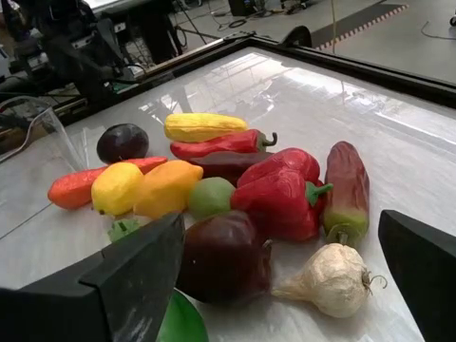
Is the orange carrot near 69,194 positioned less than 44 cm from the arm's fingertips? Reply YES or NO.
YES.

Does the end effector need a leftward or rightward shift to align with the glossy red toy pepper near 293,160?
Right.

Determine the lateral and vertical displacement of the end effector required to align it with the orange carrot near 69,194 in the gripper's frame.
Left 22.9 cm, then down 9.4 cm.

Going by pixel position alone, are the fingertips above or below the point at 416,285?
Above.

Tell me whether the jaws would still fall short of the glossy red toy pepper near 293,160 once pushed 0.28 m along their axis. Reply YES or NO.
NO.

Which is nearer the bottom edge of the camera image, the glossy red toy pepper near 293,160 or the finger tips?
The finger tips.

